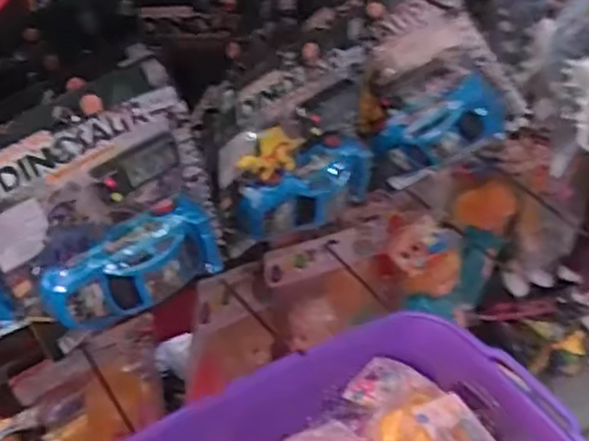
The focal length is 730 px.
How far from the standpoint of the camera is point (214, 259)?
66.6 cm

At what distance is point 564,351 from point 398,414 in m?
0.981

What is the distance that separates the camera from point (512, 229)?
1.304m

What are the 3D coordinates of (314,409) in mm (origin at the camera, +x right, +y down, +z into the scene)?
(20, 192, 740)

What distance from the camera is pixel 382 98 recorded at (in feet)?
2.625

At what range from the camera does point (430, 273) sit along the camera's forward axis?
1048 mm

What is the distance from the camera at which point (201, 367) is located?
1.009m

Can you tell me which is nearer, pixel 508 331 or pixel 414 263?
pixel 414 263

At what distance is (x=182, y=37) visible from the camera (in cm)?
78.2

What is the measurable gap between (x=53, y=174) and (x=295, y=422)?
34.4cm

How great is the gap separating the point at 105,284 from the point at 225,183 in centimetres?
14.8

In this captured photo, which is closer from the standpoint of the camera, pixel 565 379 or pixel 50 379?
pixel 50 379

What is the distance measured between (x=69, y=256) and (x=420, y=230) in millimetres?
554

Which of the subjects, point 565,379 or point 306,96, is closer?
point 306,96

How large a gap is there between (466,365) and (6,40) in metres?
0.545

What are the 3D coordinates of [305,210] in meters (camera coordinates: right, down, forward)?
(0.011, -0.010, 0.735)

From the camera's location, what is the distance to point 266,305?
101.5 cm

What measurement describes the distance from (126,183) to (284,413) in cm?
29.1

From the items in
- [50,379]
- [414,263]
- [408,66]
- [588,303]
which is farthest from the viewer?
[588,303]

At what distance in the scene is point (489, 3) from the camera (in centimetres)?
87.1

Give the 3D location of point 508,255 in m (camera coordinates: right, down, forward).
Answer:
(0.397, 0.065, 1.369)

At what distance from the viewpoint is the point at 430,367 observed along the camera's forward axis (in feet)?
2.435

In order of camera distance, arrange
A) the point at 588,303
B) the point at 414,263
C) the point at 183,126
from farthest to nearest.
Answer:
the point at 588,303 > the point at 414,263 > the point at 183,126
